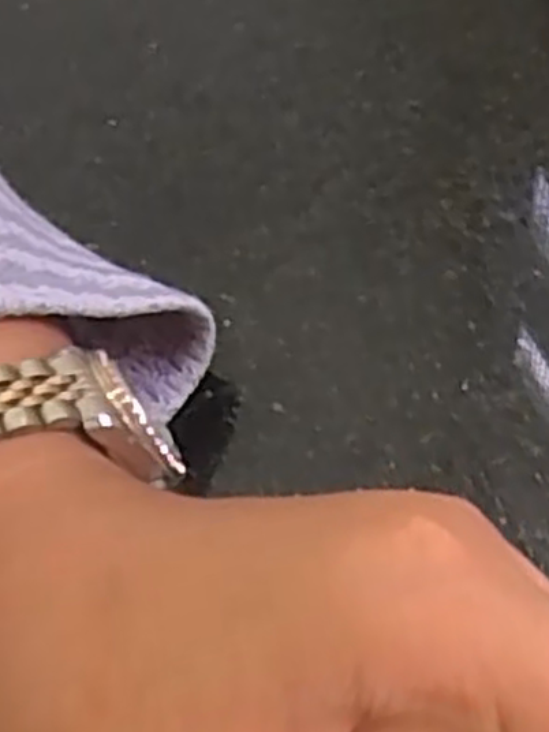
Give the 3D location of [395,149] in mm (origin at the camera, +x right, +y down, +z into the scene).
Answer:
(37, -67, 281)

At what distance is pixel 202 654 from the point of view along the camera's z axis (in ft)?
0.391

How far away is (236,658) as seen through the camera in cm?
11.8

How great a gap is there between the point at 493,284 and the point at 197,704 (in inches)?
6.28

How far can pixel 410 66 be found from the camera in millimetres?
300

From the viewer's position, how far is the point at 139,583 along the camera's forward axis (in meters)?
0.131

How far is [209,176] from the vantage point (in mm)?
284

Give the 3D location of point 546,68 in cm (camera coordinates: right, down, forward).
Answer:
(8.8, -9.7, 28.9)

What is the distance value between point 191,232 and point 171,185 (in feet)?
0.075

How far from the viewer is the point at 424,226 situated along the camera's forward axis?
264mm

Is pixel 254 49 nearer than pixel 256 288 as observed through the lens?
No

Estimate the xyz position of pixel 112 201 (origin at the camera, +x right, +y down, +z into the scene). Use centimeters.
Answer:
(-4.8, -5.0, 28.7)

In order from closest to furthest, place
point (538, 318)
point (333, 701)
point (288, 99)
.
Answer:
point (333, 701) → point (538, 318) → point (288, 99)

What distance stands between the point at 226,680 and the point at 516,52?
0.244 meters

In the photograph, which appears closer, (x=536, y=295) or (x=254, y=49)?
(x=536, y=295)

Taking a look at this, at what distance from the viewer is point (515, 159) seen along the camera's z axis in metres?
0.272

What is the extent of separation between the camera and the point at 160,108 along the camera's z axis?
0.306 meters

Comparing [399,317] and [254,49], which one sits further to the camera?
[254,49]

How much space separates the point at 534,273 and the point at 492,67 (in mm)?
88

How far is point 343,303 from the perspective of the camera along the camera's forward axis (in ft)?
0.821

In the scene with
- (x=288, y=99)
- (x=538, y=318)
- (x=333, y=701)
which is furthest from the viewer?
(x=288, y=99)
